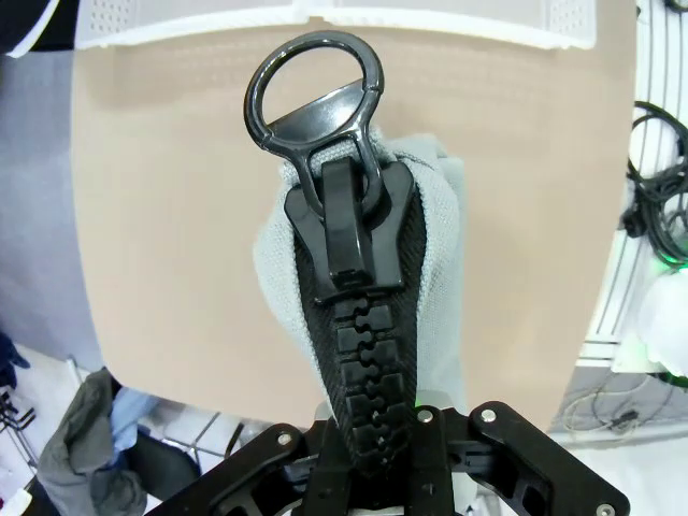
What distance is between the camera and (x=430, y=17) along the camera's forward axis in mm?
222

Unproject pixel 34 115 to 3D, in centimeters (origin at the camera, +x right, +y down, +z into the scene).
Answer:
(-145.3, -69.1, 130.4)

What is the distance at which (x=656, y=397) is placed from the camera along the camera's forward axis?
4.350 ft

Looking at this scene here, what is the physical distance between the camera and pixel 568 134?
30.2 cm

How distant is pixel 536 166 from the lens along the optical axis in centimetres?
31.6

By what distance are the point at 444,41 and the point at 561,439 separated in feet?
5.71

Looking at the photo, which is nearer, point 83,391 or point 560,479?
point 560,479

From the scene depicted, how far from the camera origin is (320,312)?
0.316 ft

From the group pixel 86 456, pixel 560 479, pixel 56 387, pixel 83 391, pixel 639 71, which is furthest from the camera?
pixel 56 387

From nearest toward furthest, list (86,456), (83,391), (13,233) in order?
(86,456) < (83,391) < (13,233)

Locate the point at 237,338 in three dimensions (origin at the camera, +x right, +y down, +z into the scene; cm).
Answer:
(-12.1, 8.2, 41.5)

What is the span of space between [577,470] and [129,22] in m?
0.46

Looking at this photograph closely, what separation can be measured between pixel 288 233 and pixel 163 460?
1.60 meters

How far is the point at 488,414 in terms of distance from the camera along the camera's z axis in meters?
0.10

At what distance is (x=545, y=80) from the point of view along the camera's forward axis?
288 millimetres

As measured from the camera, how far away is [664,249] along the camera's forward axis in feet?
1.36

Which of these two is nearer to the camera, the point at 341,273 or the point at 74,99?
the point at 341,273

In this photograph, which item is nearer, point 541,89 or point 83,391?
point 541,89

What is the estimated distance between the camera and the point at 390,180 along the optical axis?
10.3 centimetres

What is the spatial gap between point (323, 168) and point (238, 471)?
0.264 ft

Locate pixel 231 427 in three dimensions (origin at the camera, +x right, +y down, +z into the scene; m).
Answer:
(-0.553, 0.785, 1.712)

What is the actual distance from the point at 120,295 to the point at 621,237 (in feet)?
2.17

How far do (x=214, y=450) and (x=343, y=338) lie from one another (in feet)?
6.81
